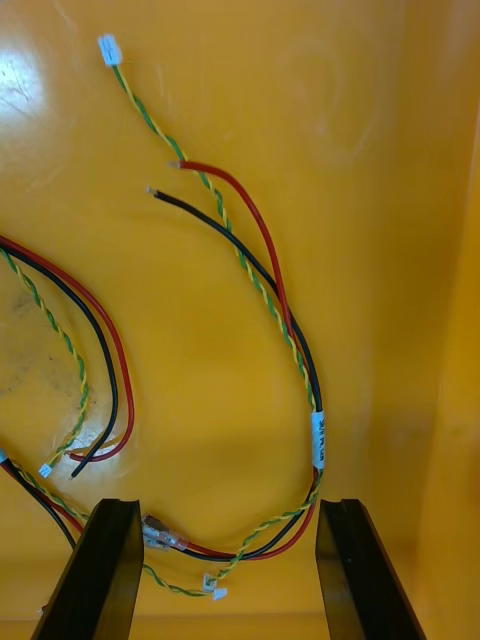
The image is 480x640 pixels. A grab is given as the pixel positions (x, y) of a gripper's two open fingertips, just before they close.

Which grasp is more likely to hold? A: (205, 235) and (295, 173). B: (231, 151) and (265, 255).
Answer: A

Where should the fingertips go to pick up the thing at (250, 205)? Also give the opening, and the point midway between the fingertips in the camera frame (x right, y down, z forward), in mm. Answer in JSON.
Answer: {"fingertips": [[189, 234], [322, 189]], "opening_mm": 40, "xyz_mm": [7, -31, 113]}

